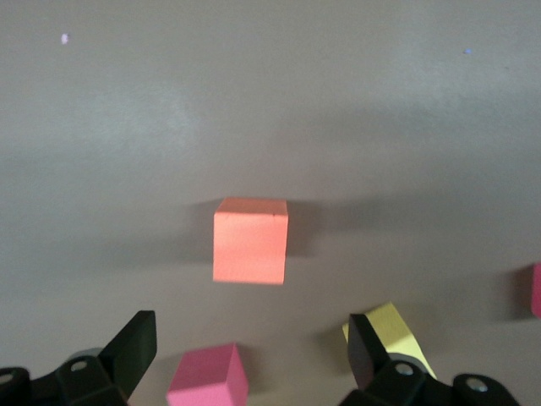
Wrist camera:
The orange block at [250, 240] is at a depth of 267 mm.
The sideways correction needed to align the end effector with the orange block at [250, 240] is 8 mm to the left.
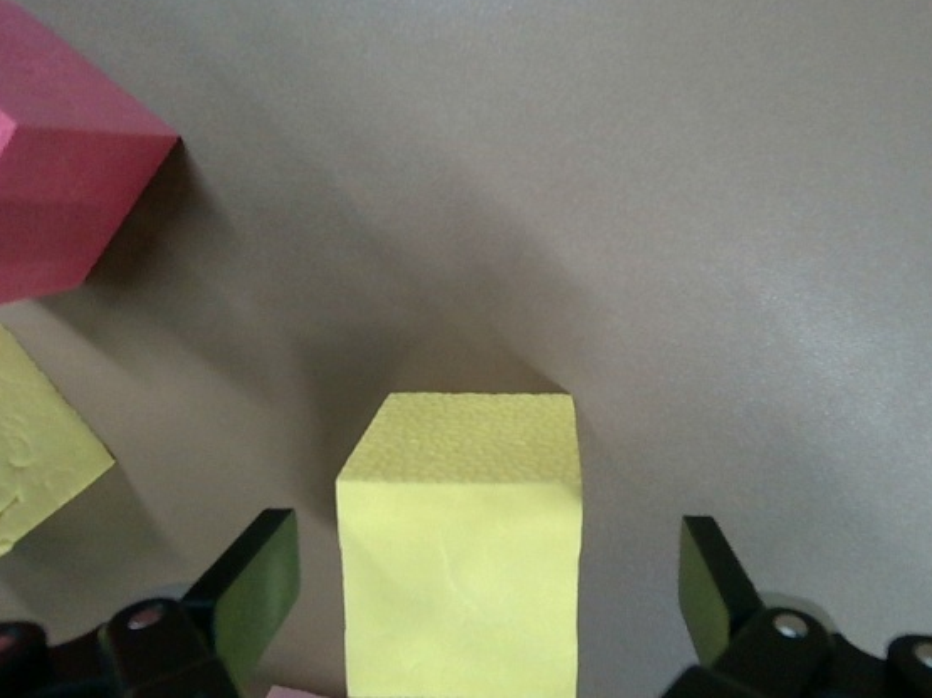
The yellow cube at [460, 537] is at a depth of 147 mm.
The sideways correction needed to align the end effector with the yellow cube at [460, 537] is 5 mm to the left.
